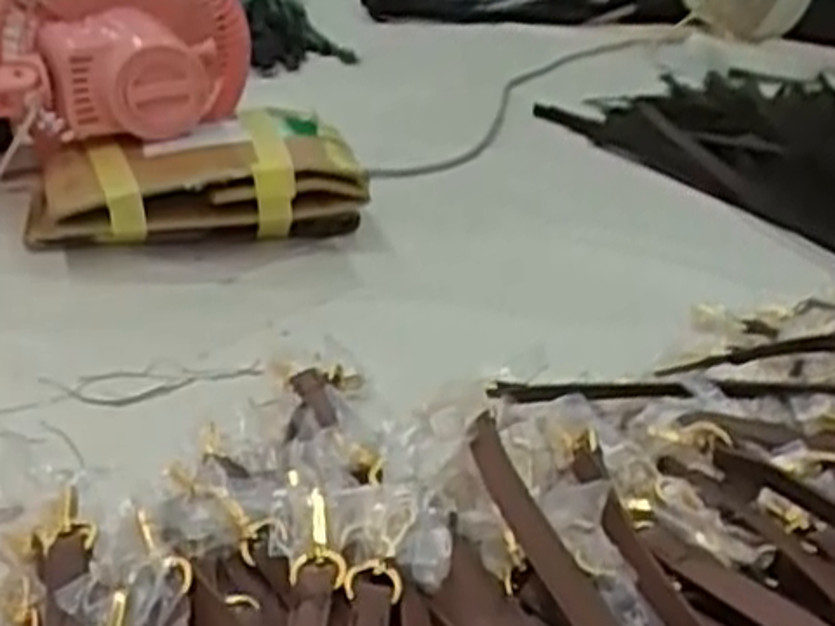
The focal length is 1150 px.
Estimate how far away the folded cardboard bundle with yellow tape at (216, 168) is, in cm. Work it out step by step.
Endpoints: (32, 198), (369, 183)
Physical size ≈ 26.9 cm
Size in pixels = √((369 - 32)² + (198 - 183)²) = 337 px
Distance = focal length × physical size / size in pixels = 1150 × 26.9 / 337 = 91.8 cm
